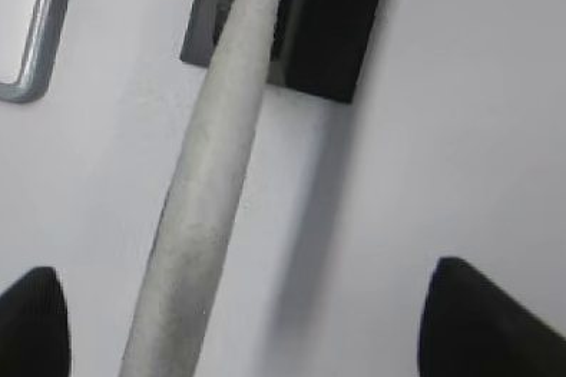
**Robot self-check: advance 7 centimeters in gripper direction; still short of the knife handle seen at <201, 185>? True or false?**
False

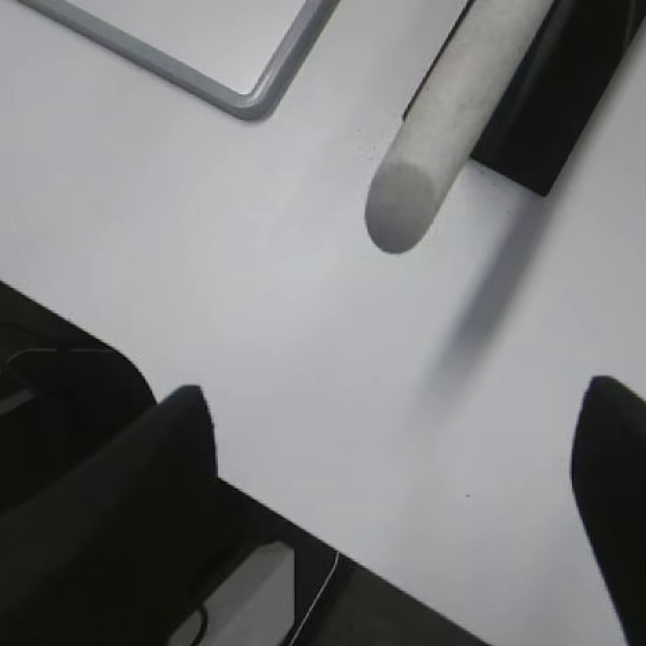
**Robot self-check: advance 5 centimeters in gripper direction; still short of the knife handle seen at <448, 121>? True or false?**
True

